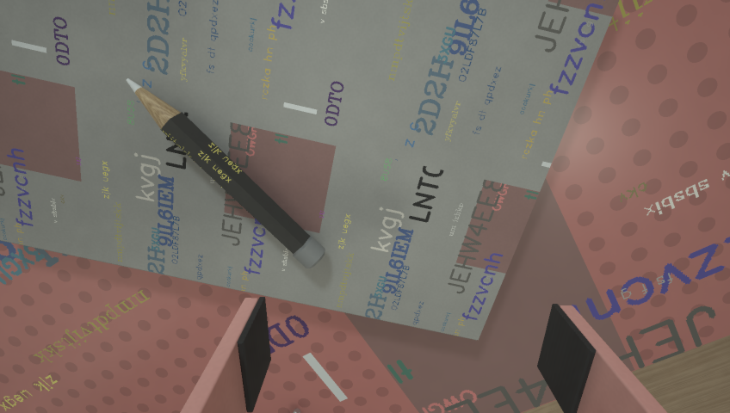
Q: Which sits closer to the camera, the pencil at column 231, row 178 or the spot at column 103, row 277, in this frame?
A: The pencil at column 231, row 178 is nearer.
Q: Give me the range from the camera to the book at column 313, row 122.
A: Around 12.8 cm.
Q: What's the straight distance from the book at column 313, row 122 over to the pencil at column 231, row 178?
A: I get 3.6 cm.
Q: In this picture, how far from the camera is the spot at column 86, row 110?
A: The spot at column 86, row 110 sits about 13.0 cm away.
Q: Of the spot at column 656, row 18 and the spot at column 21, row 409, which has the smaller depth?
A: That would be the spot at column 656, row 18.
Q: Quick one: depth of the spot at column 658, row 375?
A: I'd estimate 134.6 cm.
